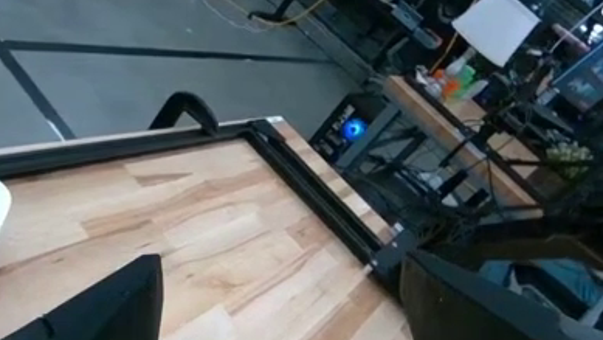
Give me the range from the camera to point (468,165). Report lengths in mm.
I'd estimate 2124 millimeters.
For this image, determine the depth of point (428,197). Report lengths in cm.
Close to 334.1 centimeters.
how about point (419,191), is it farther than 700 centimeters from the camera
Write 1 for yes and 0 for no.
0
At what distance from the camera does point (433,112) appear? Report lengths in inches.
Maybe 86.2 inches.
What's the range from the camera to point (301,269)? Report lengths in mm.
Somewhere near 716 millimeters.
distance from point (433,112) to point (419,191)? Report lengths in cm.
~128.2 centimeters
